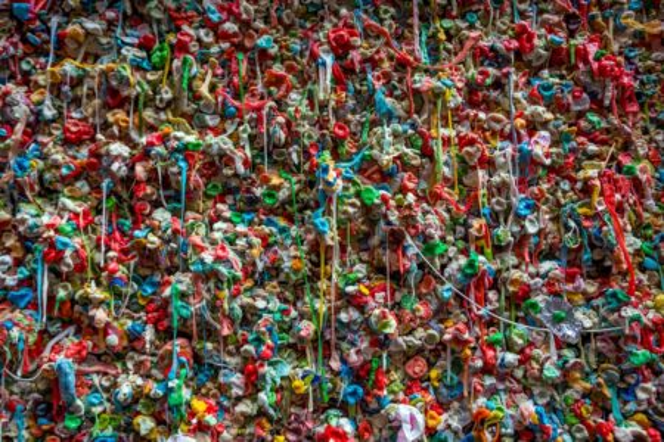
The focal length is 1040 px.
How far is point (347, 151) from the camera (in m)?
1.469
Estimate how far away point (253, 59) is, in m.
1.497
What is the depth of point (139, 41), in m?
1.464
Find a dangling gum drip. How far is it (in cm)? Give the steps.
Location: (617, 227)
Edge pixels: (604, 173), (635, 293)
Apparent size = √((635 − 604)² + (293 − 173)²) = 124 px
True size ≈ 18.0 cm
Depth = focal length × true size / apparent size = 1040 × 18.0 / 124 = 151.0 cm
